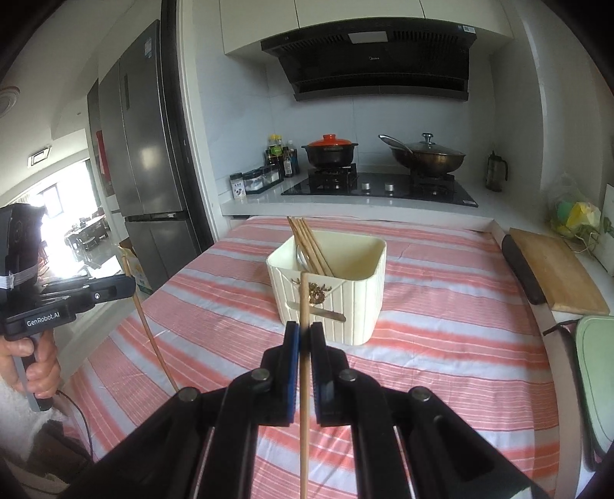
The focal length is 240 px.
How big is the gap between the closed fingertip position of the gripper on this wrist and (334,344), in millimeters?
237

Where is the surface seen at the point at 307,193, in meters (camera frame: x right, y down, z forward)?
(0.016, -0.275, 0.875)

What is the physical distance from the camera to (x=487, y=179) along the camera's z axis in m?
0.830

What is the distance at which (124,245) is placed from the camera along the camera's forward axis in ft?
5.142

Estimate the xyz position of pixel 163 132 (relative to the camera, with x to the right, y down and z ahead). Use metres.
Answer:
(-0.598, -0.568, 0.761)

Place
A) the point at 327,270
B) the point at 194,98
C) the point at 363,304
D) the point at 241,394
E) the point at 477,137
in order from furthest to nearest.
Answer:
the point at 477,137 > the point at 194,98 > the point at 327,270 > the point at 363,304 > the point at 241,394

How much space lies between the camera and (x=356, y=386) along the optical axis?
0.235ft

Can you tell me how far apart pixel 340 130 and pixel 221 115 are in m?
0.616

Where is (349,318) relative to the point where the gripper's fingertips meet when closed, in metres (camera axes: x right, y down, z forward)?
(0.061, 0.034, 0.177)

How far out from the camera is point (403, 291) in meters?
0.416

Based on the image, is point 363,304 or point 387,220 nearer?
point 363,304

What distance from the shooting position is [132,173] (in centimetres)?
99.2

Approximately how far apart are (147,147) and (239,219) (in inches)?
24.60

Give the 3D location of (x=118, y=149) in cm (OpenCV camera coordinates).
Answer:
(-109.2, -68.9, 94.7)

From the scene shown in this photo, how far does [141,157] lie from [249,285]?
3.287 ft

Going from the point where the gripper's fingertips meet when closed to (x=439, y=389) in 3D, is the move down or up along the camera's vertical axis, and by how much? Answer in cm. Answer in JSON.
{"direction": "down", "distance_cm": 12.8}

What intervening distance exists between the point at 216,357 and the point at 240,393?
319 millimetres

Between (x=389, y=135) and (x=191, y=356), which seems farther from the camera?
(x=389, y=135)

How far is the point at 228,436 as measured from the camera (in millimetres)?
48

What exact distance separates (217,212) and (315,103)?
78.7 centimetres

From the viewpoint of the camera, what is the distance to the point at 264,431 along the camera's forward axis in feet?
0.766

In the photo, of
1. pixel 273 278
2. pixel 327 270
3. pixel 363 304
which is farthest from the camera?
pixel 327 270

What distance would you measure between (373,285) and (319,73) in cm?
106.8

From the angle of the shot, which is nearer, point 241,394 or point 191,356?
point 241,394

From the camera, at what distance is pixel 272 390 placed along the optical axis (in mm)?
71

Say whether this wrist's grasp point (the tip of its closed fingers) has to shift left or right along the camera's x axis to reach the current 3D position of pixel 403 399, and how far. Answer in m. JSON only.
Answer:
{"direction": "right", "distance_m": 0.034}

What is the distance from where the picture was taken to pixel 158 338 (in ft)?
1.260
